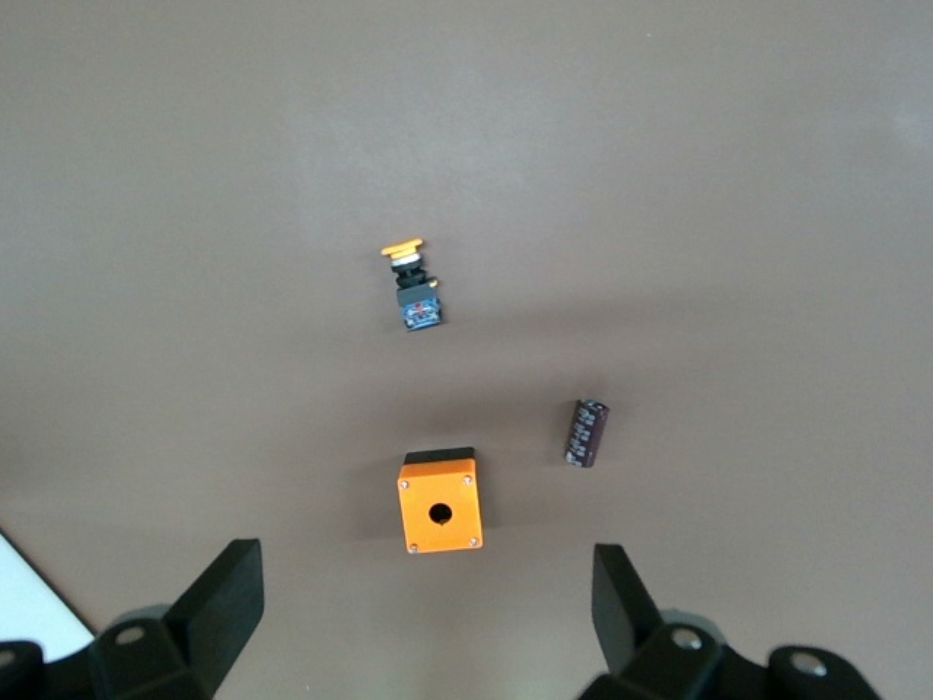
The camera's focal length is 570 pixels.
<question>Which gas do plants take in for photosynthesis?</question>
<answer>Carbon dioxide</answer>
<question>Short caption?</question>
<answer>Gripper above three small parts</answer>
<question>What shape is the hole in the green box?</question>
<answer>Round (the box is orange)</answer>
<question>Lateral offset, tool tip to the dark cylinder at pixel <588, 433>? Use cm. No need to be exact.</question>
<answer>right: 13</answer>
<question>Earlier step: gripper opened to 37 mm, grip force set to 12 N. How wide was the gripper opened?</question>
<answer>37 mm</answer>
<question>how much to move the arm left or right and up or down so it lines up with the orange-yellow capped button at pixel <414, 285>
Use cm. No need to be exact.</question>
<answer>left: 4 / up: 8</answer>
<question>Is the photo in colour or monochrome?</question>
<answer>Colour</answer>
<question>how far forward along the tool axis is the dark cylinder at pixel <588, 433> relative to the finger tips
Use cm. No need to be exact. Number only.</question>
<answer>37</answer>
